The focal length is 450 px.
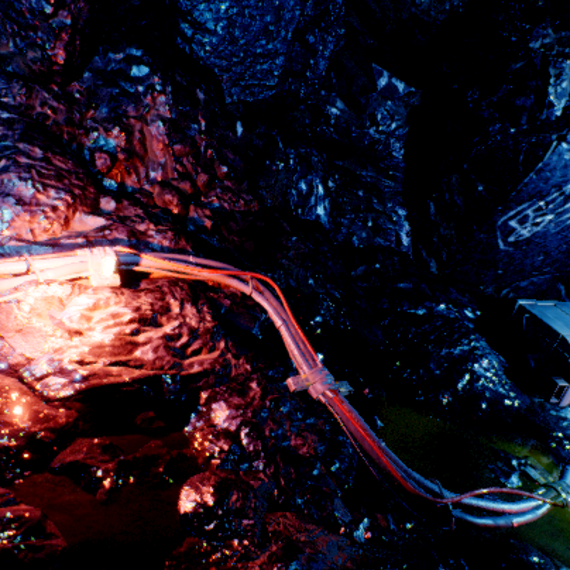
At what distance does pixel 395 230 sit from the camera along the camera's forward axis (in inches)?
227

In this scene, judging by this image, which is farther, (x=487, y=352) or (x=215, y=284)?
(x=487, y=352)

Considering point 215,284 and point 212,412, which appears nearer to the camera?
point 212,412

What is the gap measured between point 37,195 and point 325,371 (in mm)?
2636

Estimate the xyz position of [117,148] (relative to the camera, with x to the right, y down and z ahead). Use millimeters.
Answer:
(-1587, -1288, 4270)

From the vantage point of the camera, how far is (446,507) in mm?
2742

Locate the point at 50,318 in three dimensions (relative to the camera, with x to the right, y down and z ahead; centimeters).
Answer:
(-156, 22, 297)

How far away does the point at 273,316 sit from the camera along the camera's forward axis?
3743 millimetres

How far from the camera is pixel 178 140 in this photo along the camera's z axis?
14.6 feet

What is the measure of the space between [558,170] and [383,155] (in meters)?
1.78

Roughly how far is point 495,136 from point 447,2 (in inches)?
56.5

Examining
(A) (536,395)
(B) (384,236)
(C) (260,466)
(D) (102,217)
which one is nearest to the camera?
(C) (260,466)

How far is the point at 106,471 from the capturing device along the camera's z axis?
2317 mm

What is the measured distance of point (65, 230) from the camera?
3666 mm

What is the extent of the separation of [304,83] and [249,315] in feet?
8.15

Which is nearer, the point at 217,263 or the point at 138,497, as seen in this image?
the point at 138,497

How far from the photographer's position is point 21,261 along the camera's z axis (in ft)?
9.89

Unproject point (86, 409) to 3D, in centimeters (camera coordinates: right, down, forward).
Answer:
(-118, 74, 266)

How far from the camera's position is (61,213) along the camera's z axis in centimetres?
361

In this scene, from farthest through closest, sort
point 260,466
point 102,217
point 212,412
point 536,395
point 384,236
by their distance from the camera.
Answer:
point 384,236, point 536,395, point 102,217, point 212,412, point 260,466

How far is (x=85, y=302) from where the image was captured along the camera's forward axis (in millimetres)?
3065

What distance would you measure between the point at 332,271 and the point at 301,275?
44 cm

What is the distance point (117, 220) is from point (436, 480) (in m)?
3.17
